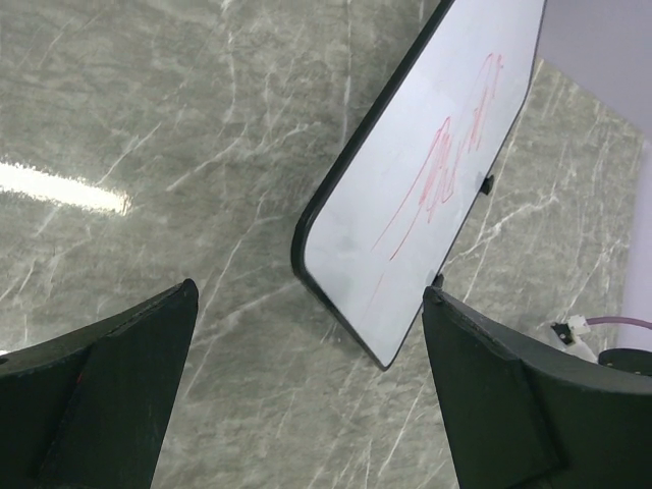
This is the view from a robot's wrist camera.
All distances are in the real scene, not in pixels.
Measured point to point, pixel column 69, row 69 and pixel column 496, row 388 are 367 millimeters apart.
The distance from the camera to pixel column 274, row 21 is 389 millimeters.
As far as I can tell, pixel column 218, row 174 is 366 millimeters from the camera.
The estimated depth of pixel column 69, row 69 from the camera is 308 millimeters.
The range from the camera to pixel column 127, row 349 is 98 millimeters.
